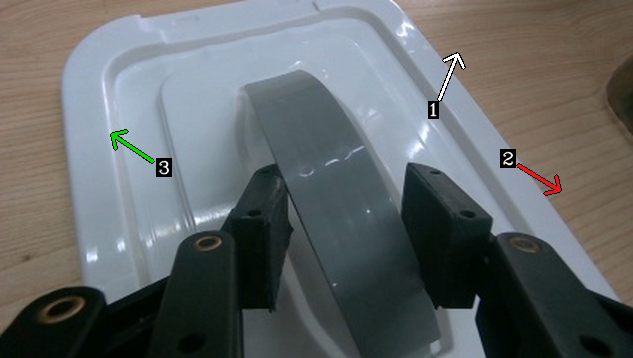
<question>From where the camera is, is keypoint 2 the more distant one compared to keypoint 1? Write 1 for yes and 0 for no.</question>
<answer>0</answer>
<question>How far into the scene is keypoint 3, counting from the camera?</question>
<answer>The camera is 13.8 cm from keypoint 3.</answer>
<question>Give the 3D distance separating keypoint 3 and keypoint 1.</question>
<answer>18.0 cm or so.</answer>
